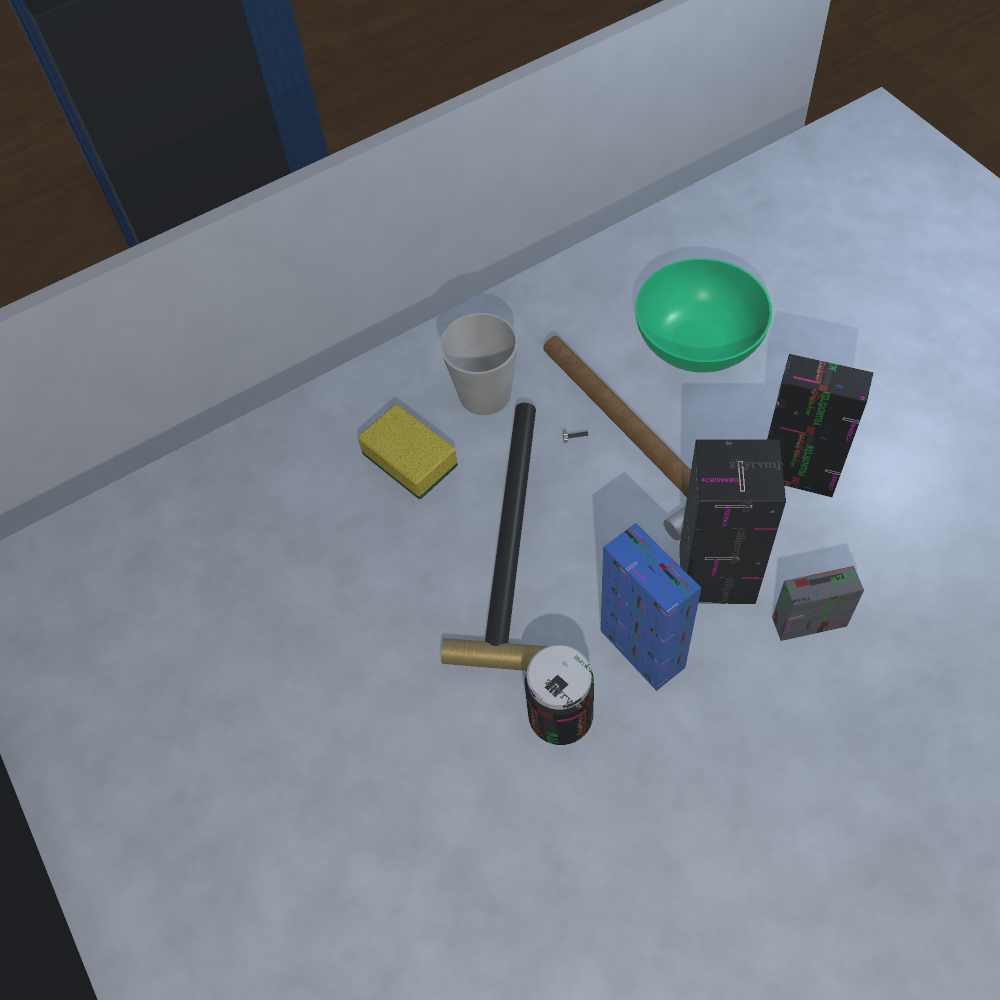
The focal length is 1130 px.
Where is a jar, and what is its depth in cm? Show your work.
Location: (559, 694)
Edge pixels: (526, 695), (593, 695)
Size in pixels = 593 - 526 = 67 px
Physical size ≈ 6.4 cm
Distance from the camera = focal length * physical size / size in pixels = 1130 * 6.4 / 67 = 107.9 cm
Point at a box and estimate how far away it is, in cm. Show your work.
Location: (817, 421)
Edge pixels: (773, 415), (854, 435)
Size in pixels = sqrt((854 - 773)^2 + (435 - 415)^2) = 83 px
Physical size ≈ 8.5 cm
Distance from the camera = focal length * physical size / size in pixels = 1130 * 8.5 / 83 = 115.7 cm
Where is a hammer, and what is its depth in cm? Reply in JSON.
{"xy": [625, 423], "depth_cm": 131.3}
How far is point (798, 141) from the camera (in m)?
1.570
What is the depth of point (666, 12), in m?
1.475
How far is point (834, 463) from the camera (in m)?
1.215
